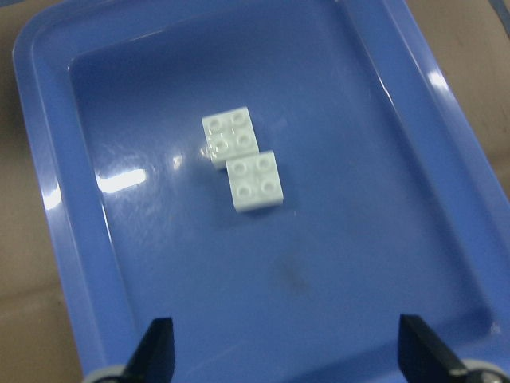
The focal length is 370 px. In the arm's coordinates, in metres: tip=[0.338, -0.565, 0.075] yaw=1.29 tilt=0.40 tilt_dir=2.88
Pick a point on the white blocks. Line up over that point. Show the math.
White blocks: pixel (255, 182)
Going straight down, the gripper lands at: (277, 317)
Gap right in the image ~ -0.012 m
Gap up in the image ~ 0.082 m
Image right, in the arm's axes = (cos(yaw), sin(yaw)) = (cos(1.29), sin(1.29)) = (0.277, 0.961)
Image up, in the arm's axes = (-sin(yaw), cos(yaw)) = (-0.961, 0.277)
Move = gap right * image right + gap up * image up = -0.012 * (0.277, 0.961) + 0.082 * (-0.961, 0.277) = (-0.082, 0.011) m
Goal = tip + move = (0.338, -0.565) + (-0.082, 0.011) = (0.256, -0.554) m
Distance to move = sqrt((-0.082)**2 + 0.011**2) = 0.083 m
Already lined up (within 0.02 m)? 0.083 >= 0.02, so no
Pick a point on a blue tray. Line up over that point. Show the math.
Blue tray: pixel (359, 254)
Going straight down, the gripper lands at: (277, 317)
Gap right in the image ~ 0.055 m
Gap up in the image ~ 0.038 m
Image right, in the arm's axes = (cos(yaw), sin(yaw)) = (cos(1.29), sin(1.29)) = (0.277, 0.961)
Image up, in the arm's axes = (-sin(yaw), cos(yaw)) = (-0.961, 0.277)
Move = gap right * image right + gap up * image up = 0.055 * (0.277, 0.961) + 0.038 * (-0.961, 0.277) = (-0.021, 0.063) m
Goal = tip + move = (0.338, -0.565) + (-0.021, 0.063) = (0.317, -0.502) m
Distance to move = sqrt((-0.021)**2 + 0.063**2) = 0.066 m
Already lined up (within 0.02 m)? 0.066 >= 0.02, so no
